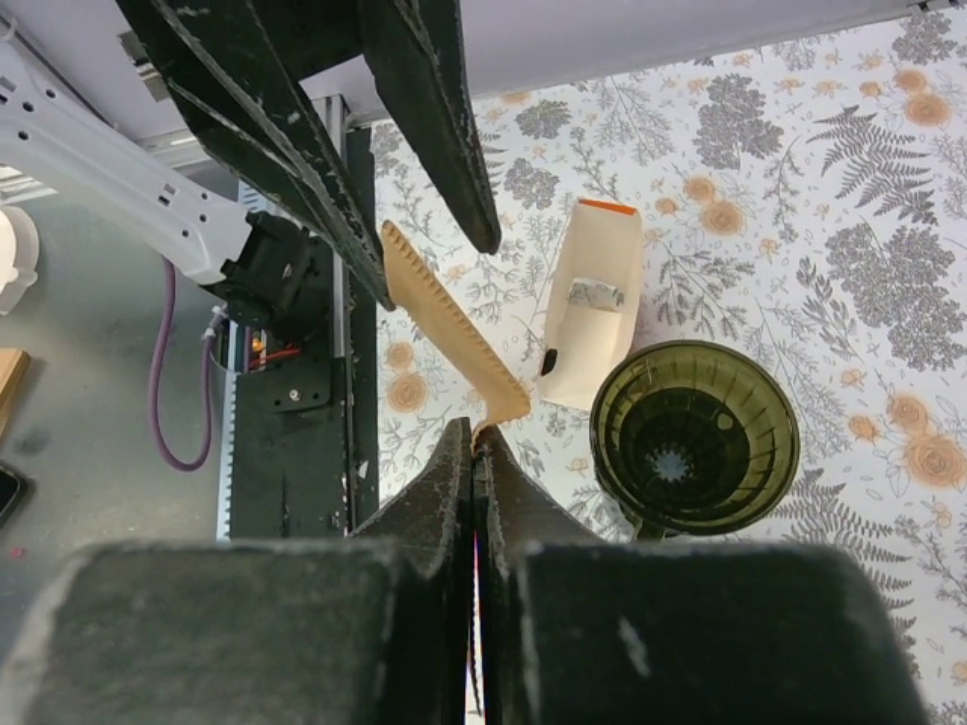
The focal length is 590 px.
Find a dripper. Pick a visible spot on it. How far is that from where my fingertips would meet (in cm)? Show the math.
Where the fingertips would meet: pixel (472, 434), depth ≈ 14.9 cm
Dripper: pixel (694, 438), depth ≈ 37.2 cm
Ahead = object depth − fingertip depth = 37.2 − 14.9 = 22.3 cm
Right of the fingertips ≈ 13.6 cm
Down from the fingertips ≈ 2.9 cm
Total distance = √(ahead² + right² + down²) = √(22.3² + 13.6² + 2.9²) = 26.3 cm
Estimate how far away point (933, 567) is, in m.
0.45
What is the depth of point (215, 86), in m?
0.15
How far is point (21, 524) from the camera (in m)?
0.59
